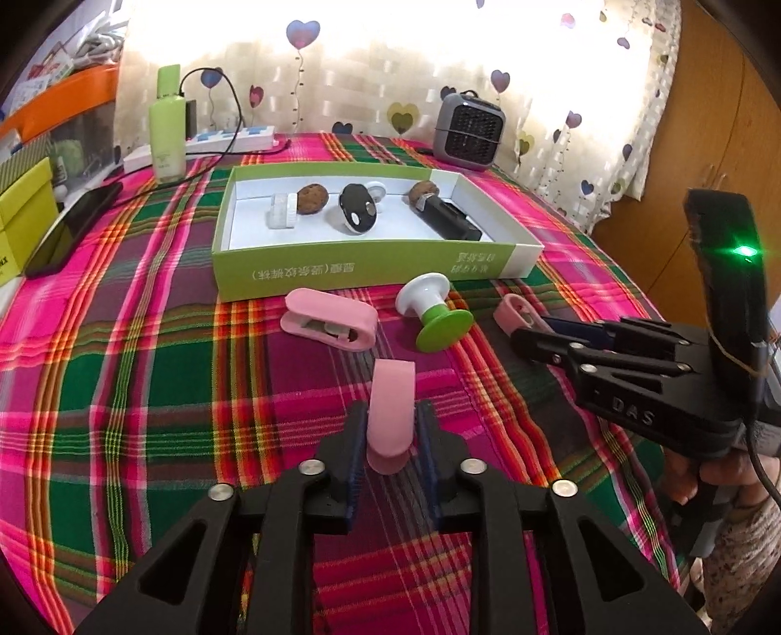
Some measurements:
Measure longest side of the pink clip located at 335,320. Say it as you would aloud.
forty-three millimetres
Looking at the picture, what's the actual width of the pink clip located at 335,320? Say it as you would aloud.
twenty-five millimetres
Depth estimate for the pink clip located at 335,320, please. Say it as you would aloud.
one hundred forty millimetres
Estimate the real-world distance between the white power strip located at 253,139 and the green box located at 258,261. Say it as you would aloud.
three hundred thirty-six millimetres
